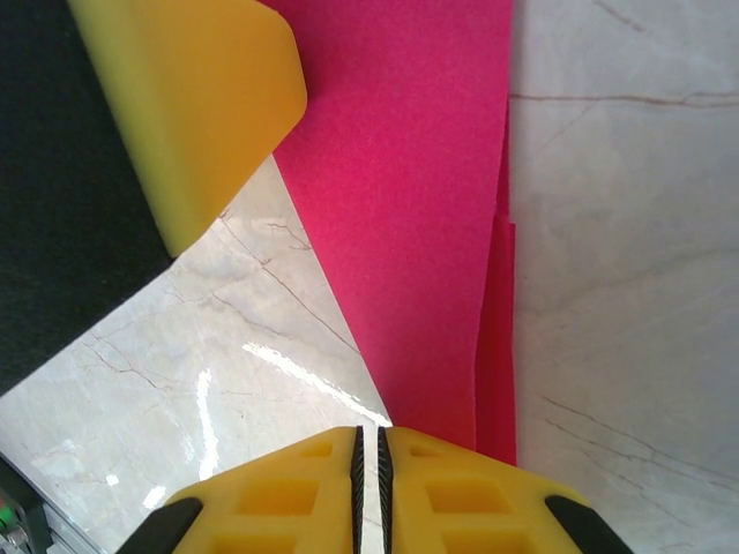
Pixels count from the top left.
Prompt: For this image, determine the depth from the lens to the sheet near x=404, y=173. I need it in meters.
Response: The depth is 0.074 m.

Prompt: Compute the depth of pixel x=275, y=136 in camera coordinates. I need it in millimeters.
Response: Somewhere near 69 mm.

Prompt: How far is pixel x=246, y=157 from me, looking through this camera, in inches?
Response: It's about 2.5 in away.

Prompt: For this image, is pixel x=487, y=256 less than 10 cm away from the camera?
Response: yes

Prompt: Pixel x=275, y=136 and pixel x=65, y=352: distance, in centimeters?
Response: approx 15.9 cm

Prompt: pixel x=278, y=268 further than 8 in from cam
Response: no

